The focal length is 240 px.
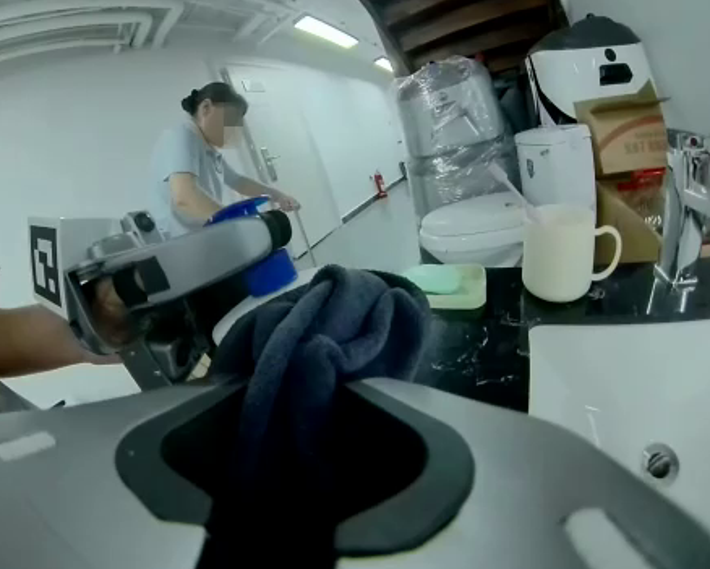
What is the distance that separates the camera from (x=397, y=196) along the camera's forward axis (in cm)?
415.3

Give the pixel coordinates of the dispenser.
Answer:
(260, 271)

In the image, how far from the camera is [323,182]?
2.744 meters

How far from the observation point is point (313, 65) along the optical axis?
2.470m

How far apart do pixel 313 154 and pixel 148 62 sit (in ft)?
6.311

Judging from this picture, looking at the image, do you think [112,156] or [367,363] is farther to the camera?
[112,156]

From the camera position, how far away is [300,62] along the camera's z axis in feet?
7.467

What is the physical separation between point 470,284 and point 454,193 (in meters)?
1.027

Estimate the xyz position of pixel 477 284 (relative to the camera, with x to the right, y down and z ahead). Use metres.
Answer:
(0.165, 0.003, 0.328)

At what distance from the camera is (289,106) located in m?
2.194

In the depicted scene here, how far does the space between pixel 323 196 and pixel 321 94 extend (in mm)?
1445

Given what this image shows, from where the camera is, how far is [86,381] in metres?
0.993

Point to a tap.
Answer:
(688, 216)

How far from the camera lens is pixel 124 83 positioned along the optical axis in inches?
34.47

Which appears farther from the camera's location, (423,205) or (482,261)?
(423,205)

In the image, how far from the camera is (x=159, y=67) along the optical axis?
1.047 metres

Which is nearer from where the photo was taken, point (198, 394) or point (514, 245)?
point (198, 394)

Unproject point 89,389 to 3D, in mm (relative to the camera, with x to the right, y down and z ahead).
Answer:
(-1687, 798, 1008)

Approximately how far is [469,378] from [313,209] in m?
2.641

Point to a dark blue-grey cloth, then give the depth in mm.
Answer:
[321, 326], 101 mm
